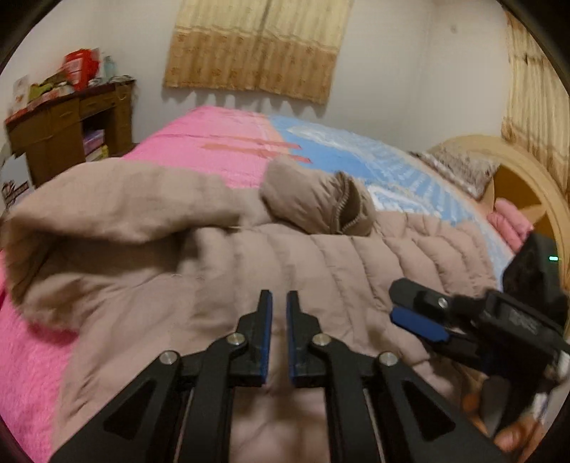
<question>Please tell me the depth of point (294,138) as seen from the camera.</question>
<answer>68.0 cm</answer>
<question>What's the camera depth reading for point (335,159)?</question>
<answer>58.2 cm</answer>
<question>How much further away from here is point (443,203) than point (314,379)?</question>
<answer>48.1 cm</answer>
